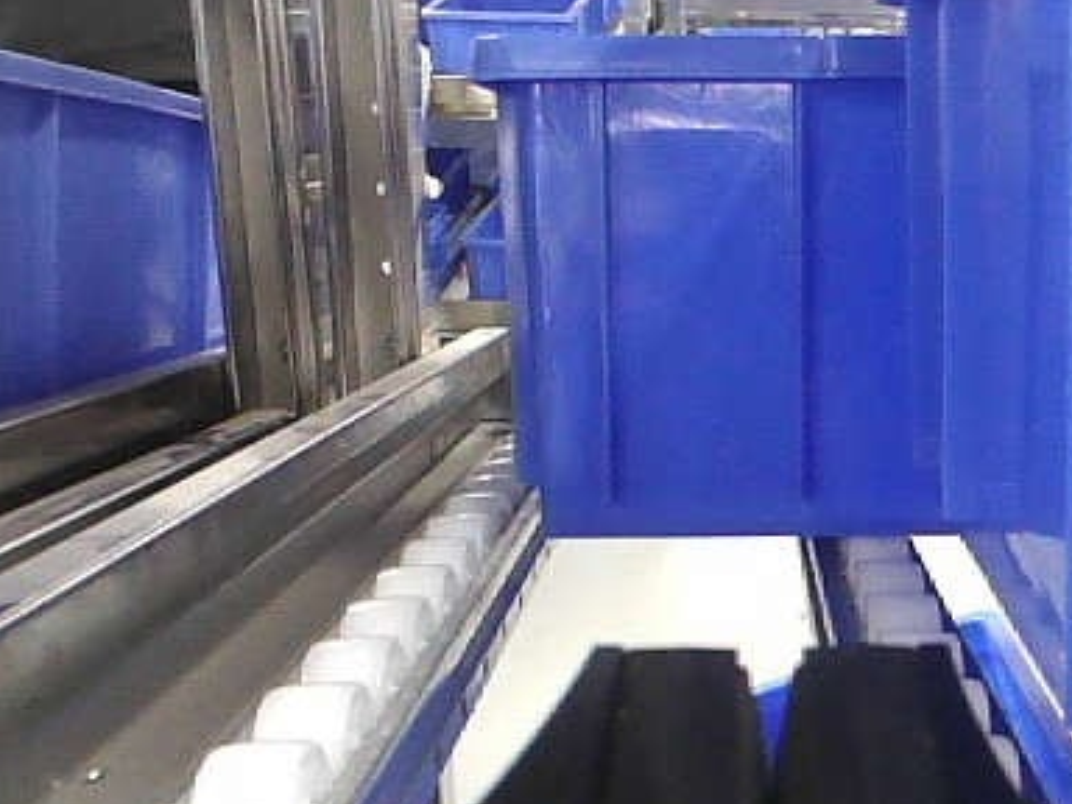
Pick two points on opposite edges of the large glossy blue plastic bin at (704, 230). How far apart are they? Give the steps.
True size ≈ 18.3 cm
Edge pixels: (703, 36), (708, 530)
Size in the image = sqrt((708 - 703)^2 + (530 - 36)^2) = 494 px
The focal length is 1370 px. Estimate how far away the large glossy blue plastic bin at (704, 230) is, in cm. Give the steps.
Distance from the camera = focal length * true size / size in the image = 1370 * 18.3 / 494 = 50.8 cm
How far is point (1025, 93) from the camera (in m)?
0.312
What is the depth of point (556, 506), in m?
0.526
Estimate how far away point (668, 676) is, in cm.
10.6
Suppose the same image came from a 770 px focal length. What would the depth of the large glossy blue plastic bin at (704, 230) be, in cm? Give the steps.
Distance from the camera = focal length * true size / size in the image = 770 * 18.3 / 494 = 28.5 cm
